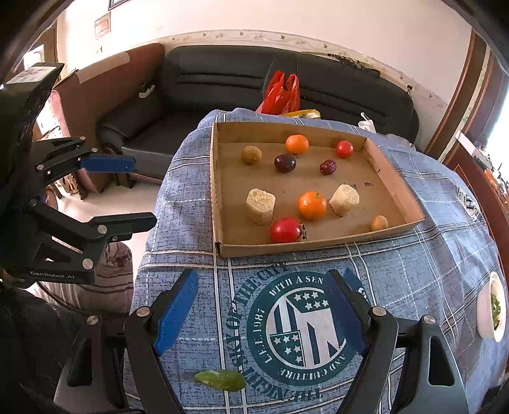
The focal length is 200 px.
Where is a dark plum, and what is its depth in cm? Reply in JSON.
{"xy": [285, 163], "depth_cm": 25.8}
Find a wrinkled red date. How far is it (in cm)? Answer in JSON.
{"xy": [328, 167], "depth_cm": 27.2}
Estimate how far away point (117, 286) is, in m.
0.33
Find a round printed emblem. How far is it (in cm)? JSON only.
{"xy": [302, 328], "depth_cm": 16.2}
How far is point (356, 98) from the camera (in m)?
0.92
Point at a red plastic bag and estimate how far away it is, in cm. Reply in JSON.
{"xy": [282, 92], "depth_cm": 89.6}
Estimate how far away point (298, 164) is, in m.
0.29
